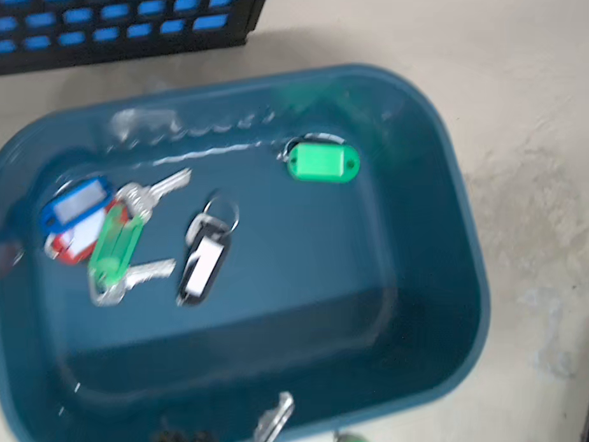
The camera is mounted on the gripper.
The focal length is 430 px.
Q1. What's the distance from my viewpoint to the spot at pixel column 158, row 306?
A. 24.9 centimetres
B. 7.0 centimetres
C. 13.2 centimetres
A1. A. 24.9 centimetres

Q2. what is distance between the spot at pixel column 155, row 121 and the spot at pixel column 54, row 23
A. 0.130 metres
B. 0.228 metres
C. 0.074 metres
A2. C. 0.074 metres

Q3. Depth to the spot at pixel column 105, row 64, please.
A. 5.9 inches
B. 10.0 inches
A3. B. 10.0 inches

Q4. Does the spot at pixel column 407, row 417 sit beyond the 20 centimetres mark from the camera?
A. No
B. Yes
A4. B. Yes

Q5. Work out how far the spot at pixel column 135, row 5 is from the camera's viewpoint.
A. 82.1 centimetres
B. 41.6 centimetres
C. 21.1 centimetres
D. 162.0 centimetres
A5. C. 21.1 centimetres

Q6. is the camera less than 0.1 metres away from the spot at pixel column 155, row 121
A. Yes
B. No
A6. B. No

